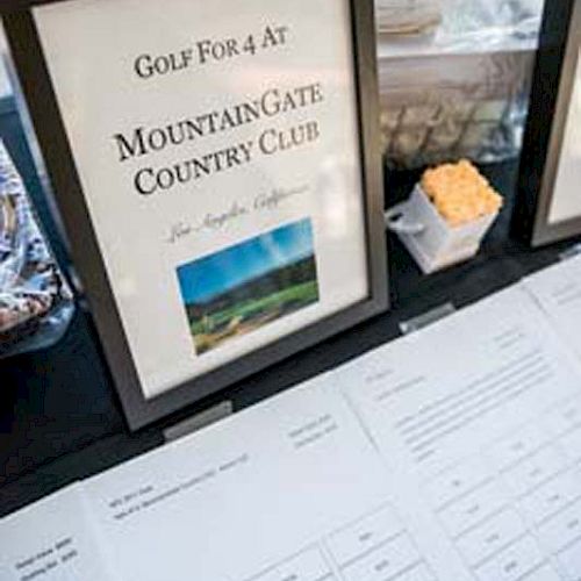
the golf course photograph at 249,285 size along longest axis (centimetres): 10.5
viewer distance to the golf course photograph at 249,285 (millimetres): 900
